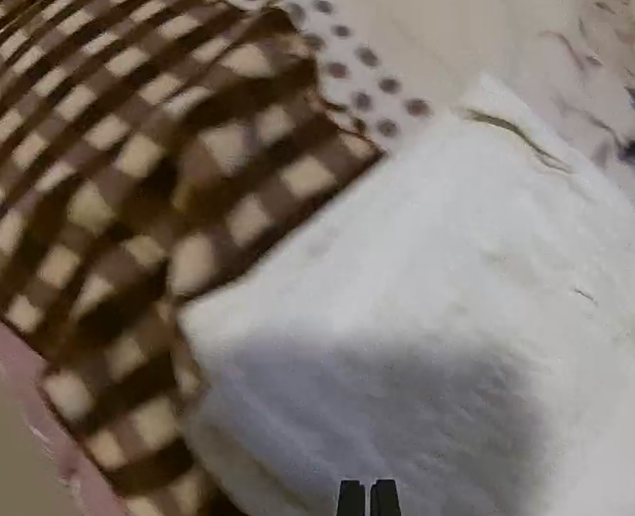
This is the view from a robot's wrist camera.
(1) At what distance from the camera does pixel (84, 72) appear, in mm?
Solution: Maybe 194 millimeters.
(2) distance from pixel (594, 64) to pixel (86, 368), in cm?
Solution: About 30.1 centimeters apart.
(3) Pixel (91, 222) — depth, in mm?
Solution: Looks like 172 millimeters.
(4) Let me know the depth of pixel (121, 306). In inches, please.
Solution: About 6.4 inches from the camera.
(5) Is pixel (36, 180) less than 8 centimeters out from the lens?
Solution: no
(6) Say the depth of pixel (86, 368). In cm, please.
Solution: I'd say 15.8 centimeters.
